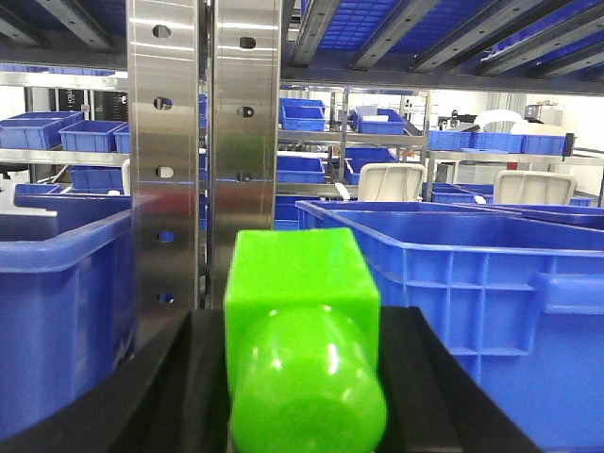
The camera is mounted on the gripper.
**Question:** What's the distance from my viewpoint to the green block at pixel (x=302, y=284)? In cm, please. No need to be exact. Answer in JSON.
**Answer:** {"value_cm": 9}

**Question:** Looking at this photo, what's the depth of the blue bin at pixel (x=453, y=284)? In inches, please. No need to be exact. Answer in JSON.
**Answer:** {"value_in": 12}

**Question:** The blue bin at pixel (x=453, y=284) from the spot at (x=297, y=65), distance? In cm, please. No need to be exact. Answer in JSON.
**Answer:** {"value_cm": 74}

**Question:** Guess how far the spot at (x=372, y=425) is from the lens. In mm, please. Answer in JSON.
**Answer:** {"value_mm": 76}

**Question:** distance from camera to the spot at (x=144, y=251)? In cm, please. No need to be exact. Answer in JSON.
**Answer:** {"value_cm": 32}

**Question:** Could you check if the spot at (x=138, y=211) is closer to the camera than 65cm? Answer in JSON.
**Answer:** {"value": true}

